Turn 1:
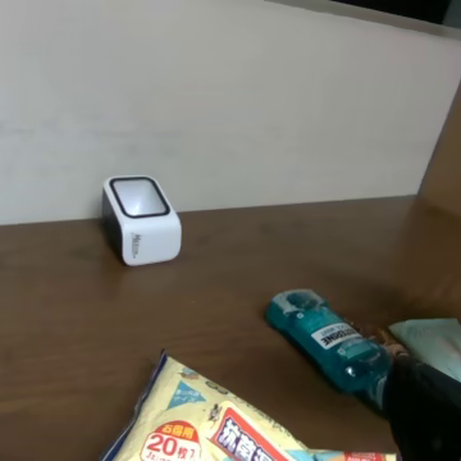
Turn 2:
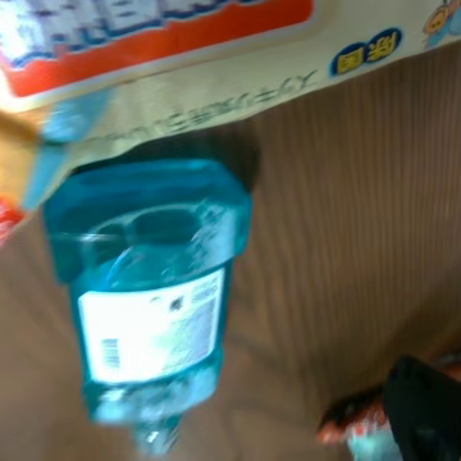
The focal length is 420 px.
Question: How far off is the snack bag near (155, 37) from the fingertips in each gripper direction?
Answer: 0.01m left, 0.07m up, 0.04m forward.

